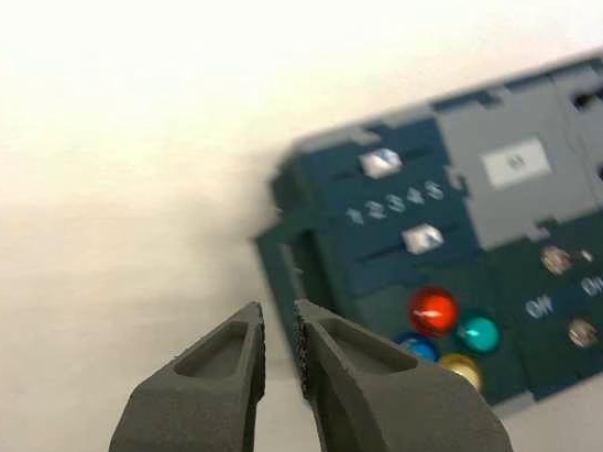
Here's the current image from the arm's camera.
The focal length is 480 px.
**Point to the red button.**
[432, 311]

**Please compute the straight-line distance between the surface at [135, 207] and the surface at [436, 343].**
About 0.244 metres.

